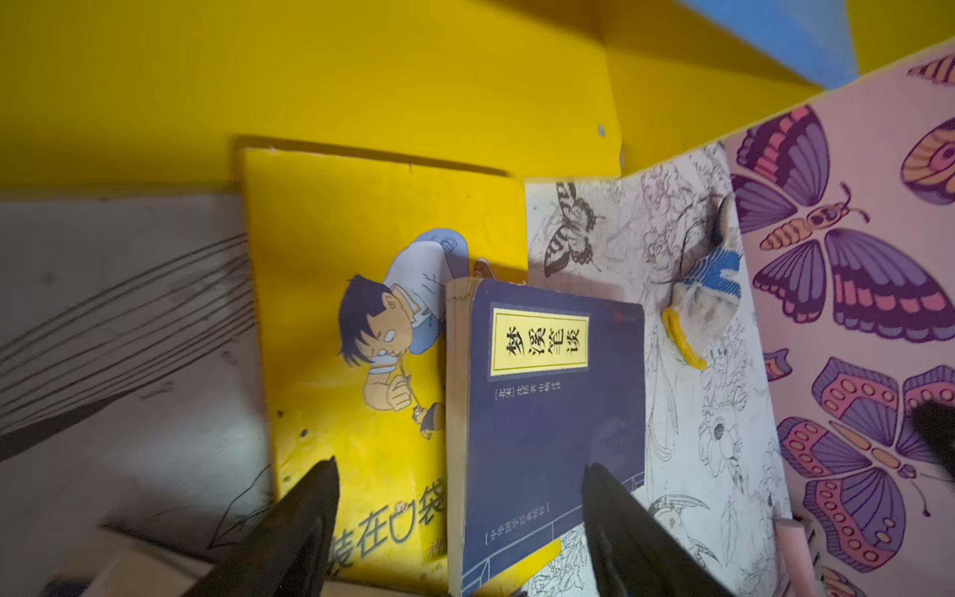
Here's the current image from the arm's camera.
If the yellow book at (366, 231) and the navy book at (545, 351) were packed in a box in reverse order from how the photo shows them, which side would the yellow book at (366, 231) be on, right or left? -> Right.
If the aim is to nudge the navy book at (545, 351) so it ends up further from the yellow book at (366, 231), should the gripper contact the navy book at (545, 351) on its left or right side from the camera's perspective? -> Left.
